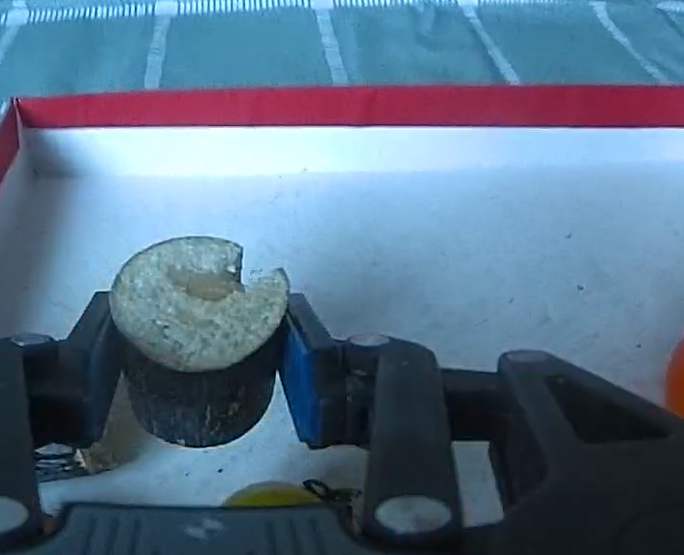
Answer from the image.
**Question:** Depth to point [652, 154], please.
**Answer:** 296mm

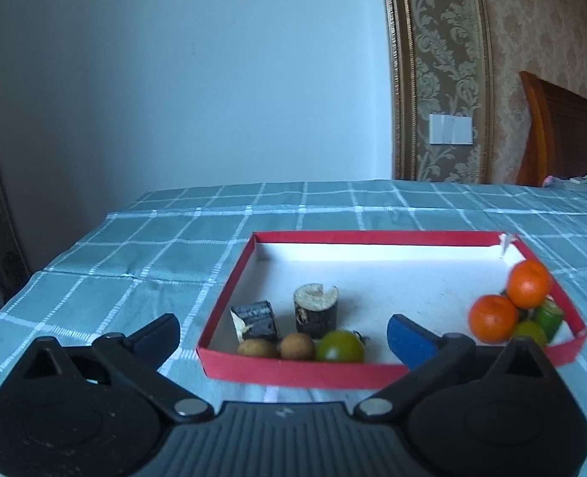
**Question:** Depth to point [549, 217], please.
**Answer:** 451mm

